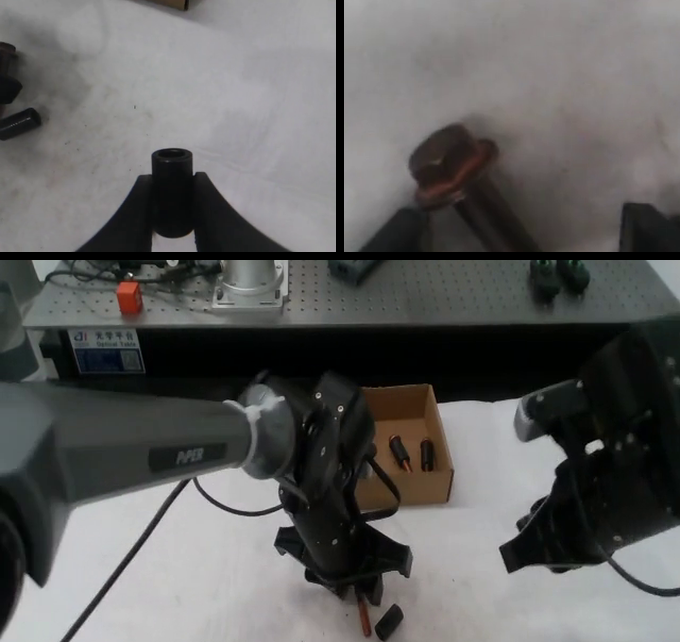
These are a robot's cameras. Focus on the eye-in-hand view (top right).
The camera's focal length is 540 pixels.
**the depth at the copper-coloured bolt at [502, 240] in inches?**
About 4.9 inches

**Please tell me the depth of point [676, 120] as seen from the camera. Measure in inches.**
About 5.5 inches

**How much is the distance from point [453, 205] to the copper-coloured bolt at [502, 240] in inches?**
About 0.5 inches

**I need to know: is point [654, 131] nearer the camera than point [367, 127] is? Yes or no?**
No

